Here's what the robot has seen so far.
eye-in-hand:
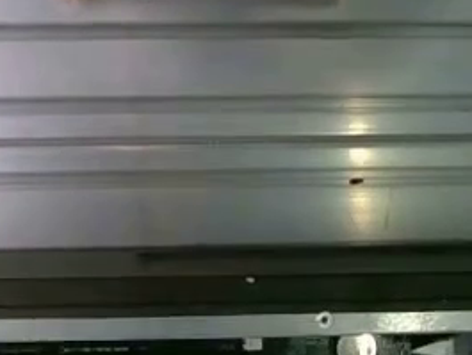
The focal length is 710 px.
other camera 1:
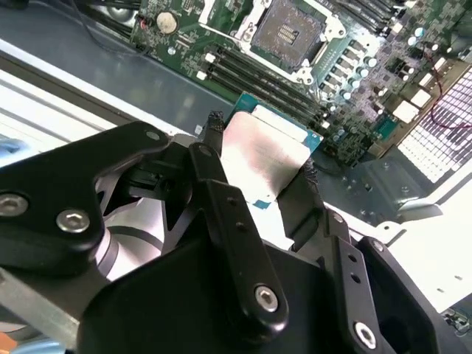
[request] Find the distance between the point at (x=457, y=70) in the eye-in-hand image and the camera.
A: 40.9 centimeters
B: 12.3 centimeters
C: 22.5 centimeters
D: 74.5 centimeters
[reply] A
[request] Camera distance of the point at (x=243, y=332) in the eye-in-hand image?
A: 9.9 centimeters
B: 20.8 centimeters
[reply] B
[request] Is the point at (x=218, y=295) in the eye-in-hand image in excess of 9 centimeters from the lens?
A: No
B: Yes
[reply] B
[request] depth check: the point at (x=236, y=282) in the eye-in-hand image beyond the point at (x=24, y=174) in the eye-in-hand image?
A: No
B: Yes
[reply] A
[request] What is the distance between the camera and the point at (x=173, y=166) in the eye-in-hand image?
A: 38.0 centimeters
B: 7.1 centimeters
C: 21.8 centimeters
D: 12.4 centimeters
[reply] A
